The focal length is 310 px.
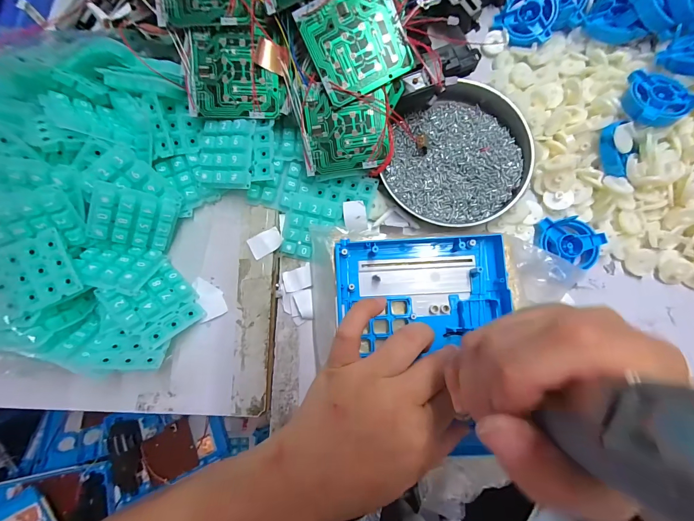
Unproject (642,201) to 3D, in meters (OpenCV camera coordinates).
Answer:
(0.259, -0.052, 0.274)

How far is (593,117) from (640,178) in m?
0.067

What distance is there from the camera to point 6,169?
228 mm

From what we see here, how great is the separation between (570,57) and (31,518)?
85.5 centimetres

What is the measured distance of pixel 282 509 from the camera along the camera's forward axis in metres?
0.182

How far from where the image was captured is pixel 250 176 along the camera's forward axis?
0.269m

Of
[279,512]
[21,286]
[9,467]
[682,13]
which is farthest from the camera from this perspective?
[9,467]

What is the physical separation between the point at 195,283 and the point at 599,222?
1.205 ft

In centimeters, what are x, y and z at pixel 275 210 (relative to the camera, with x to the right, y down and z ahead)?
(-6.6, -4.6, 29.0)

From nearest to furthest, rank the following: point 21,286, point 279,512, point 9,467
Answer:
point 279,512 < point 21,286 < point 9,467

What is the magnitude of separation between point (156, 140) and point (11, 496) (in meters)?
0.561

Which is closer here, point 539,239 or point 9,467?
point 539,239

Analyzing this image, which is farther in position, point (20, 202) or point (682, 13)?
point (682, 13)

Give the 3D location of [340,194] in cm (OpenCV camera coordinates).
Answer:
(-0.6, -6.1, 29.0)

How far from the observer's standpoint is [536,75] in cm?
30.6

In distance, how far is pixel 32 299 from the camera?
9.17 inches

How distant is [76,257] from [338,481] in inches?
10.32

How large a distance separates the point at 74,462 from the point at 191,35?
612 millimetres

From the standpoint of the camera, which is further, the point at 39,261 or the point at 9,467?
the point at 9,467

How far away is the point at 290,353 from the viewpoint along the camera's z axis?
0.929 ft

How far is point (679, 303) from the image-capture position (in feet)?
0.909

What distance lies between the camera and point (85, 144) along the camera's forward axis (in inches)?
9.42

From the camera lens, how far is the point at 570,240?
0.909ft
